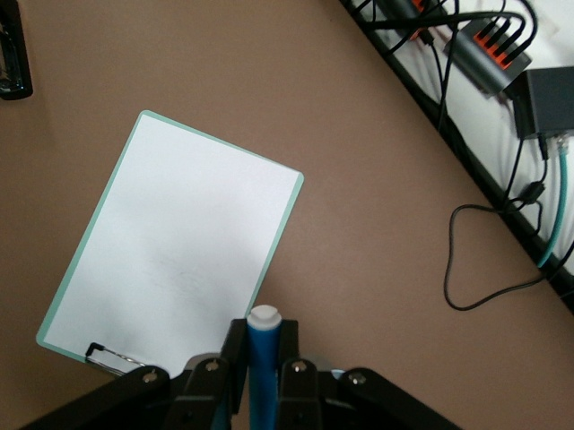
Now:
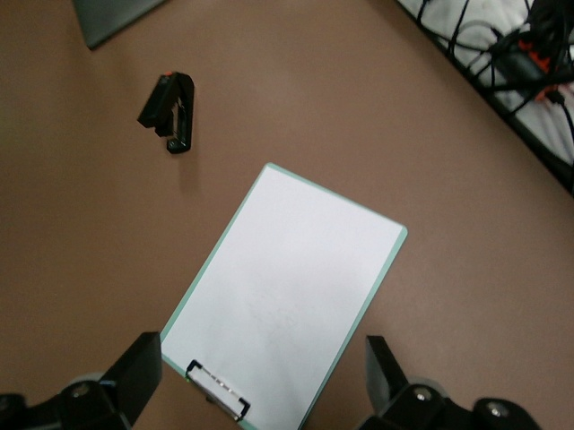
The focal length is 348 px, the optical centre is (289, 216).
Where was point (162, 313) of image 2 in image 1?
[39, 299]
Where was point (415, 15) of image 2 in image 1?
out of view
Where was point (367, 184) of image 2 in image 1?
[259, 129]
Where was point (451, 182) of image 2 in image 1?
[341, 124]
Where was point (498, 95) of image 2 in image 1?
[378, 32]
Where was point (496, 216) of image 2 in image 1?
[381, 155]
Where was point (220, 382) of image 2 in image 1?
[128, 359]
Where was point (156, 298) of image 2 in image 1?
[27, 284]
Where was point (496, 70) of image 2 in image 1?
[377, 6]
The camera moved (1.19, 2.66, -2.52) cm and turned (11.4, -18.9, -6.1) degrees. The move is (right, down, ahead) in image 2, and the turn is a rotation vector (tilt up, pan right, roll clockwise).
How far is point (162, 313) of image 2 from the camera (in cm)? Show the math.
Same point in image 1: (39, 299)
Lens distortion: small
Corrected for the turn = (39, 299) rotated by (-11.4, 18.9, 6.1) degrees = (166, 338)
Shift in y = 338 - 313 = 25 px
Pixels from centre = 338 - 216 = 122 px
Depth = (focal length * move down - pixels from centre * move ahead) / shift = (348 * 2.66 - 122 * (-2.52)) / 25 = (925.68 - (-307.44)) / 25 = 1233.12 / 25 = 49.3 cm
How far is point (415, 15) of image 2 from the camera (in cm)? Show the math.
Same point in image 1: out of view, so can't triangulate
Estimated depth ≈ 53.0 cm
